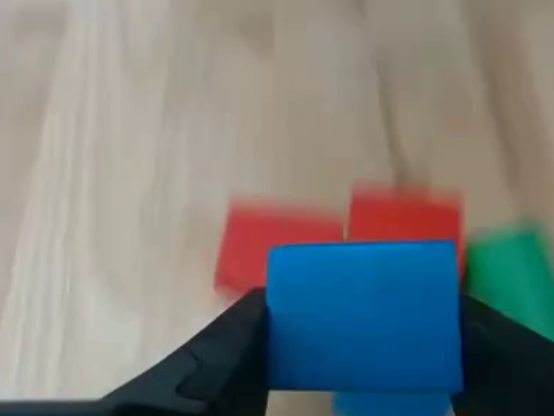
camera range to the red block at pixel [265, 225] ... 148 mm
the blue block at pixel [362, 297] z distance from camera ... 90 mm
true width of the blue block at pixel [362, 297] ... 36 mm
